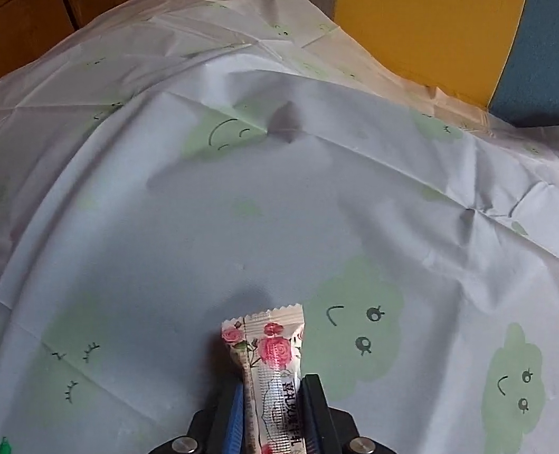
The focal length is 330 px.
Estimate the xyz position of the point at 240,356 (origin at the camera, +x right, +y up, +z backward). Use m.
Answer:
(-0.014, -0.047, -0.110)

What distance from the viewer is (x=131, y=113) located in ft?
0.65

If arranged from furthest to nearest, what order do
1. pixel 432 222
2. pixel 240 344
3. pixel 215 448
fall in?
pixel 432 222 → pixel 240 344 → pixel 215 448

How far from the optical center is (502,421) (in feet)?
0.34

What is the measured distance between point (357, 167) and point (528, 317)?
12.8 cm

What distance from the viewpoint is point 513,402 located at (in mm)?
110

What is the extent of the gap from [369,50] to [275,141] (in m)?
0.59

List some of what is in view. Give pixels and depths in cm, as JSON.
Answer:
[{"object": "rose-print snack bar", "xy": [272, 403], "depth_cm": 9.9}]

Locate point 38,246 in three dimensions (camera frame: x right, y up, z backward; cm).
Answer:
(-14.2, -0.3, -15.4)

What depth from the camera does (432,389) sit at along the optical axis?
116 millimetres

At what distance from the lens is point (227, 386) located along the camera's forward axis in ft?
0.33

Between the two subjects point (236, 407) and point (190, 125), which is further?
point (190, 125)

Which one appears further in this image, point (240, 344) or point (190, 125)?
point (190, 125)

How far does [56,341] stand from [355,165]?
0.603 feet

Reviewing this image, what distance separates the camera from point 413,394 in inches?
4.54

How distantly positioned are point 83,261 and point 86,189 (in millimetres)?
48

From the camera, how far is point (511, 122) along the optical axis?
55.6 centimetres

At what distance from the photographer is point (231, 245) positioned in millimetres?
153
